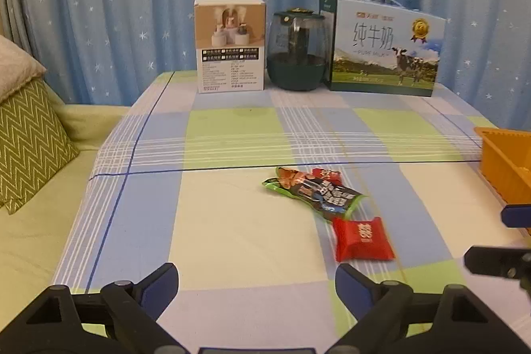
In the real scene, the milk carton seen at (383, 48) and the green sofa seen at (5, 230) are separated by 115.6 cm, point to point.
The small red candy lies at roughly 34.8 cm from the camera.
The width across the red pillow-shaped packet works out to 3.7 cm.
By my estimate, the milk carton is 53.8 cm from the camera.
Between the green sofa and the white box, the more distant from the lens is the green sofa.
